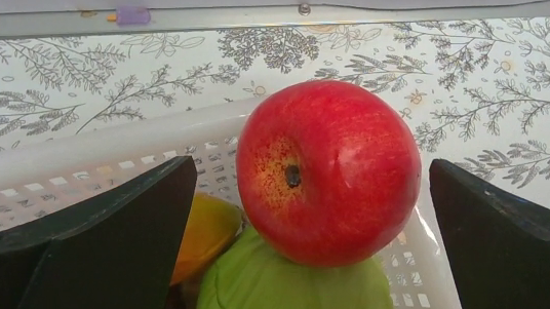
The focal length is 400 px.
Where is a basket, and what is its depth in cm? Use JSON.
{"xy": [50, 176], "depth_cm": 18.2}
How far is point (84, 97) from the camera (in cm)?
29.5
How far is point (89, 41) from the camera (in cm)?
31.0
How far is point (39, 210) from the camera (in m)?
0.201
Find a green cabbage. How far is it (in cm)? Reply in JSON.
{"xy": [267, 307], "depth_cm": 16.5}
